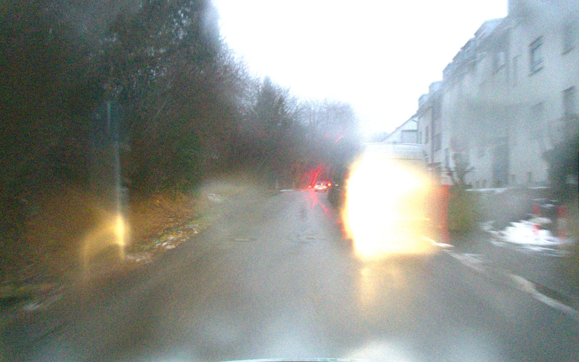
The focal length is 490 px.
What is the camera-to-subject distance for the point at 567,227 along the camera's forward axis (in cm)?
1005

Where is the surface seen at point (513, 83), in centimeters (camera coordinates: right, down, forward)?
(1092, -448, 2427)

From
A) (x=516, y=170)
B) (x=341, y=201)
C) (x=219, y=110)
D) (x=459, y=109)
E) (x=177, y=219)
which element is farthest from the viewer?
(x=459, y=109)

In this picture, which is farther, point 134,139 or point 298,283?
point 134,139

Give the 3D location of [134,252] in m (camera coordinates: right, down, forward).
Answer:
(-3.31, 1.48, 10.12)

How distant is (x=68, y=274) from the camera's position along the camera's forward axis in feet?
29.4

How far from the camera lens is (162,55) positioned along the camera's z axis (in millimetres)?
12876

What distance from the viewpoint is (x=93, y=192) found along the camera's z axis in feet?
42.5

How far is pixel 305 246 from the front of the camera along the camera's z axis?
11.5 meters

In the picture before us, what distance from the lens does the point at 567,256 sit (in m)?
10.0

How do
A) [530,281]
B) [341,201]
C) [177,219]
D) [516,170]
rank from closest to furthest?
1. [530,281]
2. [341,201]
3. [177,219]
4. [516,170]

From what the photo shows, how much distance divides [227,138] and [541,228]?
874 inches

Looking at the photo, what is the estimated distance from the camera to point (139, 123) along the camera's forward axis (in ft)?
45.1

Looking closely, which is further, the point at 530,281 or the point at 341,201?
the point at 341,201

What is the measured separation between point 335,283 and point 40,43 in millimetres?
7205

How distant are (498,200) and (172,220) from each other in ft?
35.7

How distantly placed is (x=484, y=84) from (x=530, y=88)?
6.95 meters

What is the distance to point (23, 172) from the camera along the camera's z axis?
885 cm

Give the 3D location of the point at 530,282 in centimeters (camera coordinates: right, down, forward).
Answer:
(348, 146, 716)

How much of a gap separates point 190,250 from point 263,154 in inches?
1440

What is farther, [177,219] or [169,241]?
[177,219]

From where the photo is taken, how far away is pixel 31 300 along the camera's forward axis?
6.22m

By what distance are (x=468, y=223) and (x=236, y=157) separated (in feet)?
77.5
